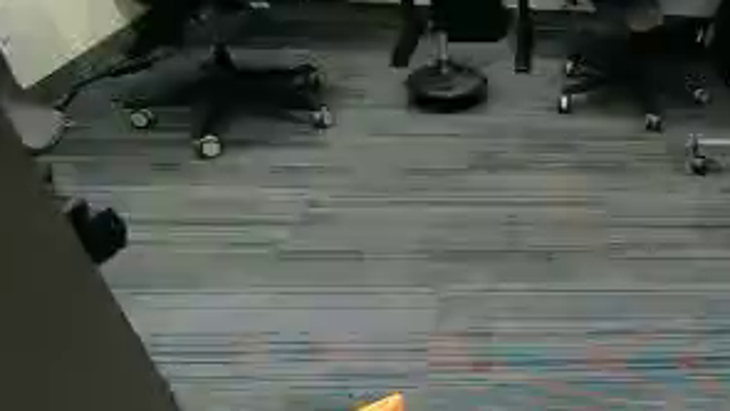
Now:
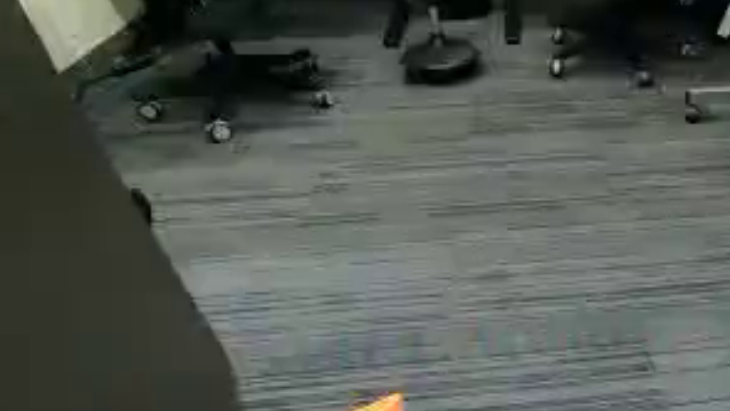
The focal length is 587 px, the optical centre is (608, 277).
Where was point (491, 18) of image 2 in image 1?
[503, 44]
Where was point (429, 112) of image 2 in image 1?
[429, 141]
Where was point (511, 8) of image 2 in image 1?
[523, 36]
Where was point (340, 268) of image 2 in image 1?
[316, 311]
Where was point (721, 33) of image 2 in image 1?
out of view
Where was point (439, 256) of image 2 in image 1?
[422, 305]
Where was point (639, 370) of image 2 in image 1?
out of view
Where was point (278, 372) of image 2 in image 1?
out of view
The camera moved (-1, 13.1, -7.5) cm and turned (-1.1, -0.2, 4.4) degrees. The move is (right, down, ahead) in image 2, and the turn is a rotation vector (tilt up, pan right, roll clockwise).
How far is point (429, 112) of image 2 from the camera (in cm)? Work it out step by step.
Match in image 1: (429, 141)
Lens distortion: small
Without the rotation = (429, 141) rotated by (1.1, 0.2, -4.4) degrees = (420, 143)
Disparity in y = 143 − 112 = 31 px
Pixels from centre = 143 − 277 = -134 px
Depth = (focal length × move down − pixels from centre × move ahead) ÷ disparity = (587 × 13.1 − (-134) × (-7.5)) ÷ 31 = (7689.7 − 1005) ÷ 31 = 6684.7 ÷ 31 = 215.6 cm
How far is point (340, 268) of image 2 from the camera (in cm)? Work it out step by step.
Match in image 1: (316, 311)
Lens distortion: small
Without the rotation = (316, 311) rotated by (1.1, 0.2, -4.4) degrees = (322, 322)
Disparity in y = 322 − 268 = 54 px
Pixels from centre = 322 − 277 = 45 px
Depth = (focal length × move down − pixels from centre × move ahead) ÷ disparity = (587 × 13.1 − 45 × (-7.5)) ÷ 54 = (7689.7 − (-337.5)) ÷ 54 = 8027.2 ÷ 54 = 148.7 cm
